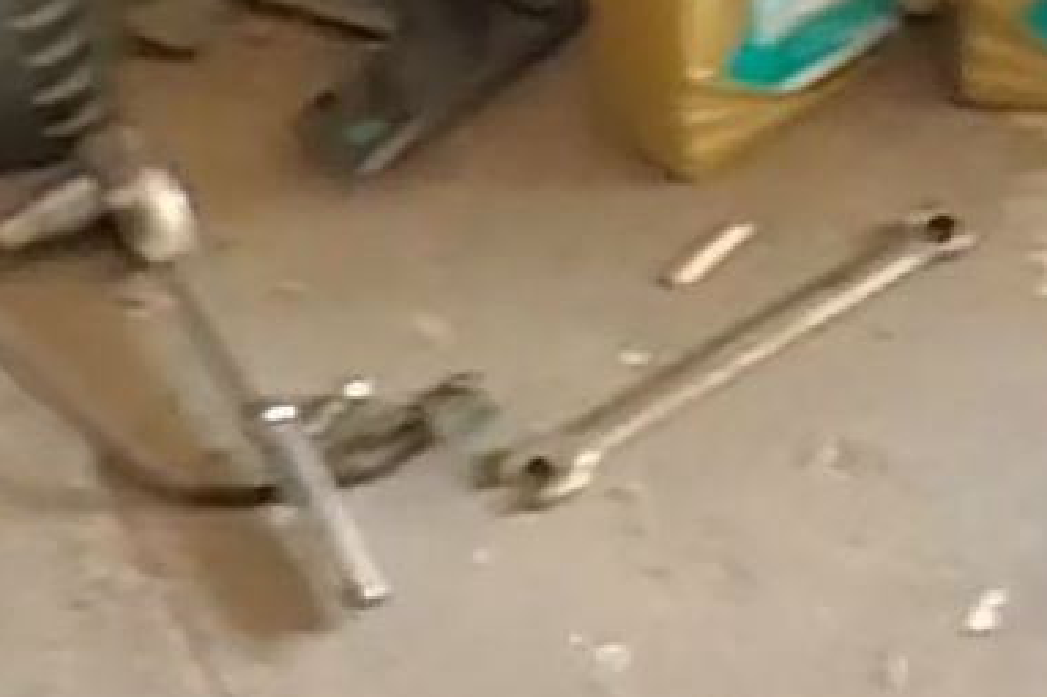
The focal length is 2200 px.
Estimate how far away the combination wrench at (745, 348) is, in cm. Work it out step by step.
Opposite edges: (502, 491), (966, 227)
Physical span across the line of sight: about 18.3 cm
Apparent span = sqrt((966 - 502)^2 + (491 - 227)^2) = 534 px
Depth = focal length * physical span / apparent span = 2200 * 18.3 / 534 = 75.4 cm
